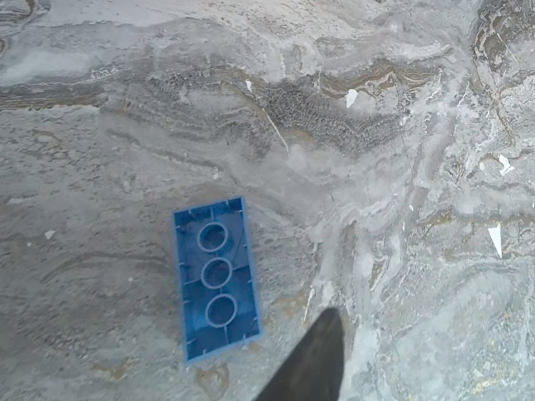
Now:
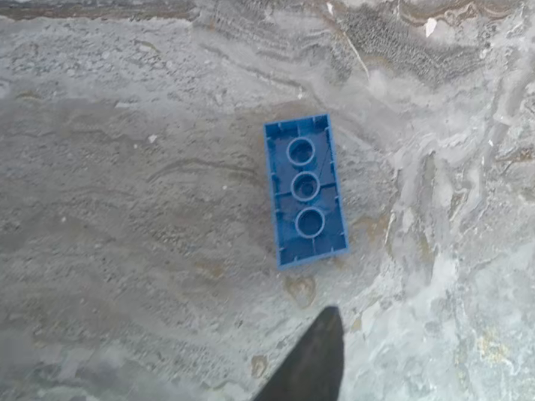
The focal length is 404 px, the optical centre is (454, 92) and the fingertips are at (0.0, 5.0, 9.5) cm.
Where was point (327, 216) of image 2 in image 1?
[240, 302]
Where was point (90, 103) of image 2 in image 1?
out of view
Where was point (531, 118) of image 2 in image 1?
[450, 180]
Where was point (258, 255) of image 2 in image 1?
[166, 348]
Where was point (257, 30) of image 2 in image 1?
[170, 111]
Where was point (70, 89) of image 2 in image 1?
out of view
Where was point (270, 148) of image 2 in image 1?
[180, 236]
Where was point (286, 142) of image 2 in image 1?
[197, 228]
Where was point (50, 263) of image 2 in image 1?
out of view
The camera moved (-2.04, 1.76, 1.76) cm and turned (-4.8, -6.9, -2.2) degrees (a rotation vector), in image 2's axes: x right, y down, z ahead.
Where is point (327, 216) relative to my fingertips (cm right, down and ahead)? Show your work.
Same point in image 1: (240, 302)
Lens distortion: small
Corrected for the turn = (240, 302) rotated by (4.8, 6.9, 2.2) degrees = (299, 244)
Parallax in x = 299 − 327 = -28 px
Pixels from centre = 299 − 454 = -155 px
Depth = (focal length × move right − pixels from centre × move ahead) / parallax = (404 × (-2.04) − (-155) × 1.76) / (-28) = (-824.16 − (-272.8)) / (-28) = -551.36 / (-28) = 19.7 cm
Right of the camera ≈ -6.2 cm
Down from the camera ≈ 5.7 cm
Offset = (right, down, depth) − fingertips = (-6.2, 5.7, 19.7) − (0.0, 5.0, 9.5) = (-6.2, 0.7, 10.2) cm
Between the fingers? no
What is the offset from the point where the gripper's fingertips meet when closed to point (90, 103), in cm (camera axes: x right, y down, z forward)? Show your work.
Same point in image 1: out of view, so can't triangulate
Depth ≈ 19.7 cm
Right of the camera = (x − centre x) × depth / focal length = (90 − 454) × 19.7 / 404 = -17.7 cm
Down from the camera = (y − centre y) × depth / focal length = (103 − 92) × 19.7 / 404 = 0.5 cm
Offset = (right, down, depth) − fingertips = (-17.7, 0.5, 19.7) − (0.0, 5.0, 9.5) = (-17.7, -4.5, 10.2) cm
Between the fingers? no
